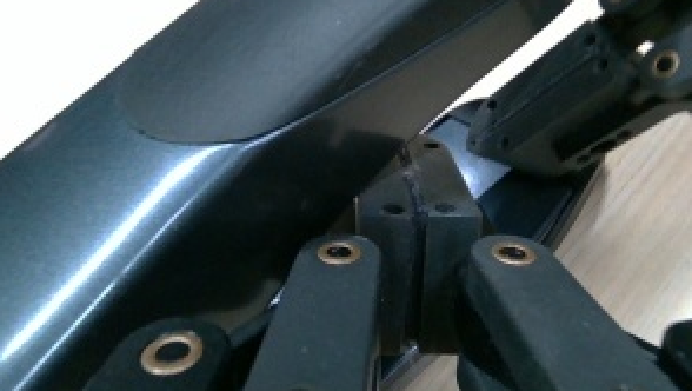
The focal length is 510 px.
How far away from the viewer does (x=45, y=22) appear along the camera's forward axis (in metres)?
0.26

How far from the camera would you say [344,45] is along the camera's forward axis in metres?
0.06

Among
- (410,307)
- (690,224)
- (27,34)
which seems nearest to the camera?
(410,307)

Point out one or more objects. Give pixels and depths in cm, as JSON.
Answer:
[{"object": "case", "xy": [253, 116], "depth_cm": 6.1}]

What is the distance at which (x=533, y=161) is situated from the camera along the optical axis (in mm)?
125

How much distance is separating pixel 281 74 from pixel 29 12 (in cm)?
26.8

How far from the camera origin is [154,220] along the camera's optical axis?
0.06 m

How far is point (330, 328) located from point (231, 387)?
0.01m

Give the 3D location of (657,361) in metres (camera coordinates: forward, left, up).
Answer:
(0.060, -0.037, -0.020)

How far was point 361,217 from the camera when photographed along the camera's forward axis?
0.08 m

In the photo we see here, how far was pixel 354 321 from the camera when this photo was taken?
62mm

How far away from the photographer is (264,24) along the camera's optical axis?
65mm

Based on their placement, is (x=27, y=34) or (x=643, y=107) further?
(x=27, y=34)

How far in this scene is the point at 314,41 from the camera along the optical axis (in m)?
0.06

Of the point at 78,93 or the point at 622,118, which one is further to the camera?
the point at 78,93

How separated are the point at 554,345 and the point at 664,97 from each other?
0.07 metres

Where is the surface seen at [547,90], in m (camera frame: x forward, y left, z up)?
(0.114, -0.046, 0.024)
